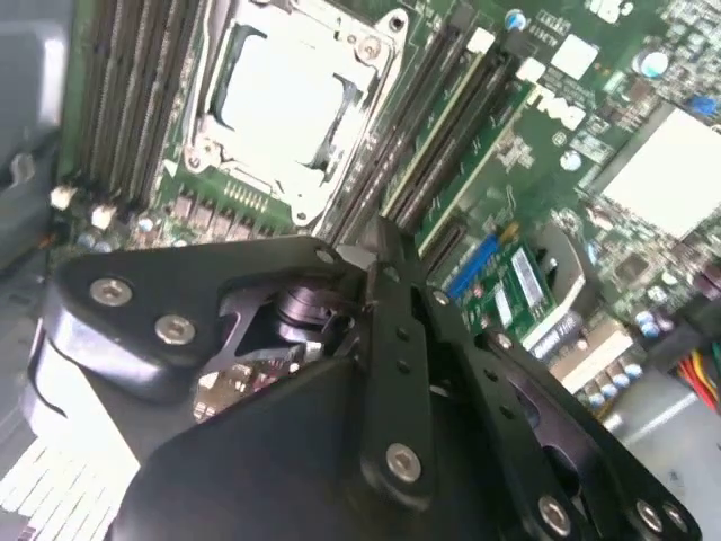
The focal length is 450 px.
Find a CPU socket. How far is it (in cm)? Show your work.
Pixel: (304, 73)
Edge pixels: (217, 52), (367, 127)
Apparent size = √((367 - 217)² + (127 - 52)²) = 168 px
True size ≈ 6.8 cm
Distance = focal length · true size / apparent size = 450 · 6.8 / 168 = 18.2 cm
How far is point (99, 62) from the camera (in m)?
0.19
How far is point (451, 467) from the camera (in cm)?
7.6
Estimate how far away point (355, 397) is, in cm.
7.9
